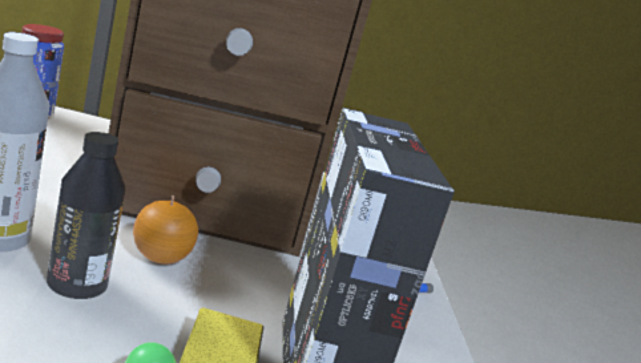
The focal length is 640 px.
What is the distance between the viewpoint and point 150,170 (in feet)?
2.332

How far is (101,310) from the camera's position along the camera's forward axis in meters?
0.566

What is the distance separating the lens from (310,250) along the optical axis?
0.565 m

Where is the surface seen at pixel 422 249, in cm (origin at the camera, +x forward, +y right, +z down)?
(44.1, 6.5, 4.4)

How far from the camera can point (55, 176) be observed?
2.575 feet

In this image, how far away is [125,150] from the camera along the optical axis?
0.700 m

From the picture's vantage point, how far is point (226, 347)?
52.9 cm

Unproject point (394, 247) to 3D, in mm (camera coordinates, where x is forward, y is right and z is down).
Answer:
(440, 47, 43)

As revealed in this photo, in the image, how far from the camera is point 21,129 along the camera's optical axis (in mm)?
560

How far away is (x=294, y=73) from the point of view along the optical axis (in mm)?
680

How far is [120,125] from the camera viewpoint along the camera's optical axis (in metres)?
0.690

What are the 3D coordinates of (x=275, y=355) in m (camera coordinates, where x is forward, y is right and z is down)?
(0.585, -0.041, 0.154)
